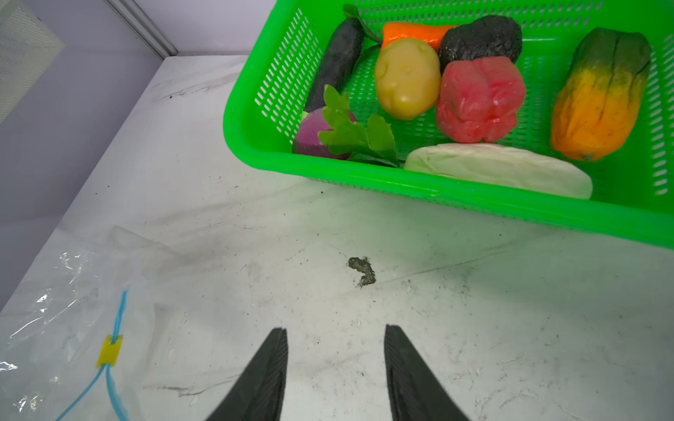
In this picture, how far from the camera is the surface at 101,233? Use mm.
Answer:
359 millimetres.
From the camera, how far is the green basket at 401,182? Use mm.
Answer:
147 millimetres.
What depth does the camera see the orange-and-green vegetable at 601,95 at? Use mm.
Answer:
176 millimetres.
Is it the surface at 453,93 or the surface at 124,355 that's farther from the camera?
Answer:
The surface at 124,355.
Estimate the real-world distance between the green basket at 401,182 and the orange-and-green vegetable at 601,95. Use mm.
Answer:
173 millimetres.
